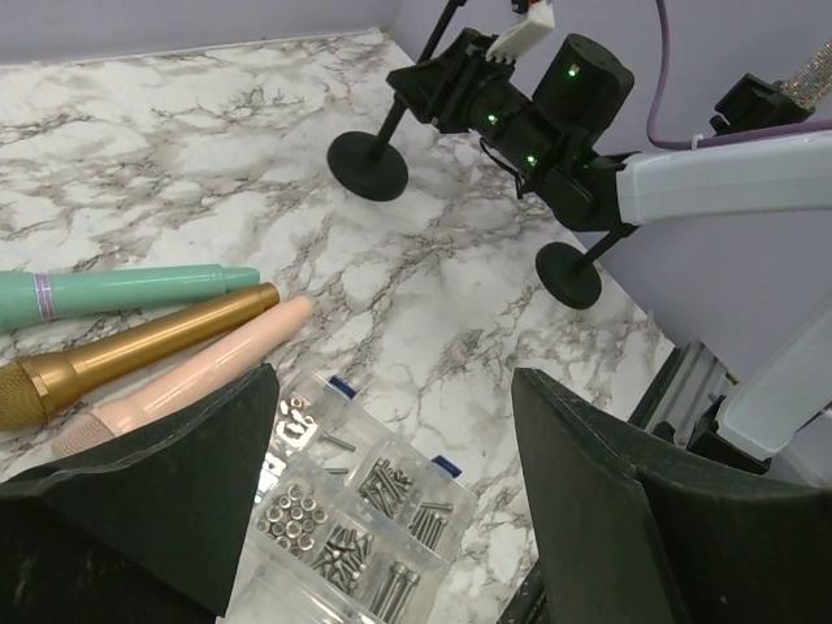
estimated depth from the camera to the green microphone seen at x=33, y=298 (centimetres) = 37.2
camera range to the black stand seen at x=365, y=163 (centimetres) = 64.5
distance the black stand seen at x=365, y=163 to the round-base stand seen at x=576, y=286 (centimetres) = 33.7
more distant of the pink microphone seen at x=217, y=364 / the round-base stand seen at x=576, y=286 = round-base stand
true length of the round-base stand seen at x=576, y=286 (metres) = 0.108
